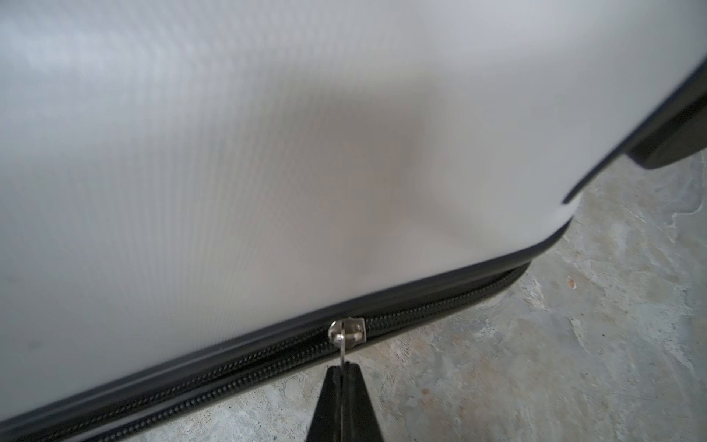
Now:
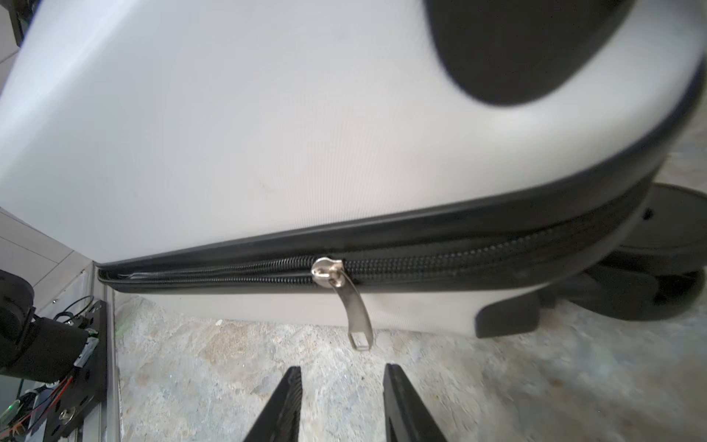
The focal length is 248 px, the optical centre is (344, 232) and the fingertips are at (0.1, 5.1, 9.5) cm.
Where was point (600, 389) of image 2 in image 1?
[448, 388]
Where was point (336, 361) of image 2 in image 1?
[240, 427]
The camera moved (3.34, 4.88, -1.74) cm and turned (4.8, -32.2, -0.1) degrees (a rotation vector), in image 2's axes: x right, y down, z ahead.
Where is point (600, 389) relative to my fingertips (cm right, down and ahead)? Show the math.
In image 1: (448, 388)
Lens distortion: small
Corrected for the turn = (448, 388) rotated by (-4.8, 32.2, 0.1) degrees = (723, 536)
Shift in y = 536 - 389 = 147 px
Pixels from centre = 536 - 232 = 304 px
Depth = (focal length * move down - pixels from centre * move ahead) / shift = (248 * 4.88 - 304 * (-1.74)) / 147 = (1210.24 - (-528.96)) / 147 = 1739.2 / 147 = 11.8 cm
Right of the camera ≈ 12.2 cm
Down from the camera ≈ 7.0 cm
From the fingertips = (right, down, depth) - fingertips = (12.2, 7.0, 11.8) - (0.1, 5.1, 9.5) = (12.1, 1.9, 2.3) cm
Would the fingertips close on that exact spot? no
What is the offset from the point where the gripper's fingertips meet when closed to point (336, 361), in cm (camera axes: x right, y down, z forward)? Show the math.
In image 1: (240, 427)
Lens distortion: small
Corrected for the turn = (240, 427) rotated by (-4.8, 32.2, 0.1) degrees = (383, 447)
Shift in y = 447 - 361 = 86 px
Pixels from centre = 447 - 232 = 215 px
Depth = (focal length * move down - pixels from centre * move ahead) / shift = (248 * 4.88 - 215 * (-1.74)) / 86 = (1210.24 - (-374.1)) / 86 = 1584.34 / 86 = 18.4 cm
Right of the camera ≈ -0.6 cm
Down from the camera ≈ 8.9 cm
From the fingertips = (right, down, depth) - fingertips = (-0.6, 8.9, 18.4) - (0.1, 5.1, 9.5) = (-0.7, 3.8, 8.9) cm
Would the fingertips close on that exact spot? no
